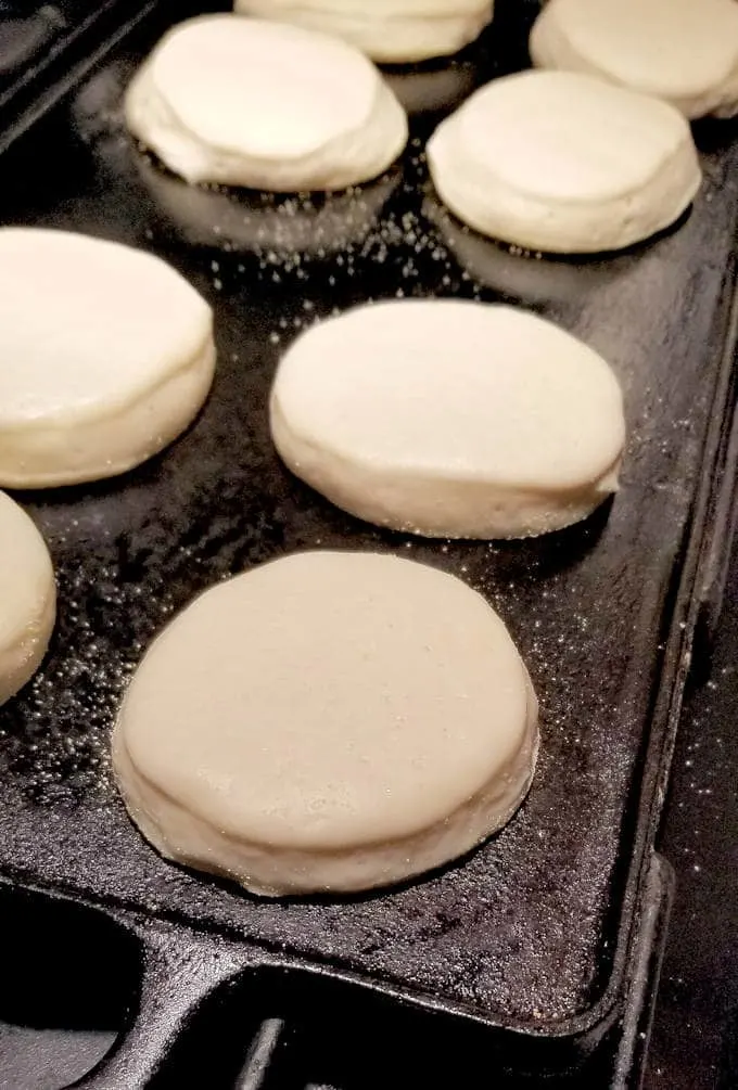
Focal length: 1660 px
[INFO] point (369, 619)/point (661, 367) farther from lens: point (661, 367)
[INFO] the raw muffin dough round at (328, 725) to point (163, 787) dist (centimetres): 3.6
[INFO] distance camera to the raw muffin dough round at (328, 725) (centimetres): 33.9
